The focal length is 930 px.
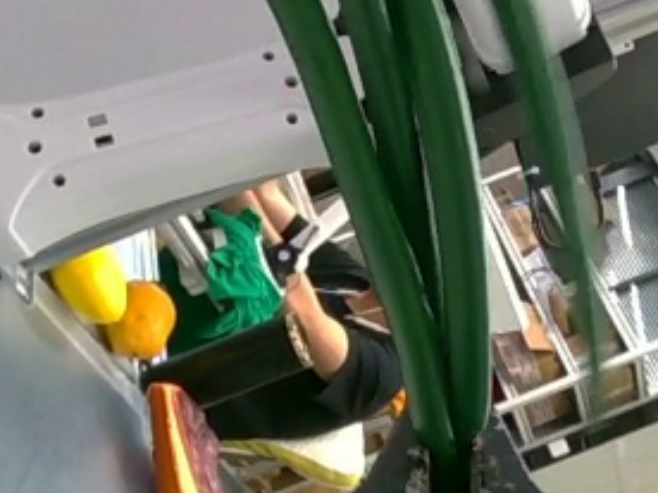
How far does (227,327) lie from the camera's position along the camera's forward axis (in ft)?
4.90

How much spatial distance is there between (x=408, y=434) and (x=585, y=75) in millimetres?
332

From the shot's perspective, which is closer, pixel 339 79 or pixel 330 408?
pixel 339 79

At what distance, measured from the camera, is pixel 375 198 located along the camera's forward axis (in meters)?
0.12

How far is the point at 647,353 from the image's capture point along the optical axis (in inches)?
173.99

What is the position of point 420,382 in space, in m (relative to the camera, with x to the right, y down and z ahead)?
(0.012, 0.017, 0.119)

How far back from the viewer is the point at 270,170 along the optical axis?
1.505 feet

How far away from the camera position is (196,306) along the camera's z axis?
149.6 centimetres

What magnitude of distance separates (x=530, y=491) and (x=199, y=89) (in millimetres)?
369

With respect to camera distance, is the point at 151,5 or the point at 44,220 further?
the point at 151,5

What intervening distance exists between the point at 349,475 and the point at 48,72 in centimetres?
133.7

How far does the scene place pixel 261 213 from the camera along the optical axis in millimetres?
1614

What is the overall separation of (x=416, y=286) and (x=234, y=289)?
1.38 m

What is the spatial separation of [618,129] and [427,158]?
3.230 ft

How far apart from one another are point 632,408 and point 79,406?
3936 millimetres

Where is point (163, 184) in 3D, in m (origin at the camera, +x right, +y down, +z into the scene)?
(-0.075, -0.028, 0.444)

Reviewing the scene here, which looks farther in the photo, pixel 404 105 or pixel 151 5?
pixel 151 5

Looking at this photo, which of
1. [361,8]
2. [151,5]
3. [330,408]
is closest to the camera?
[361,8]

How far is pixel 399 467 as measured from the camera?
0.369 ft

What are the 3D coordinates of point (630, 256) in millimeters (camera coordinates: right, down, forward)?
(1548, 38, 4649)

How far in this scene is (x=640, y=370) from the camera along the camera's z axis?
4.39 m

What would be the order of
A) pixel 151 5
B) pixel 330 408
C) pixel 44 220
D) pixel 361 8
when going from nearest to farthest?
1. pixel 361 8
2. pixel 44 220
3. pixel 151 5
4. pixel 330 408

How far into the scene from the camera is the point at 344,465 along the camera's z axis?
1933 millimetres
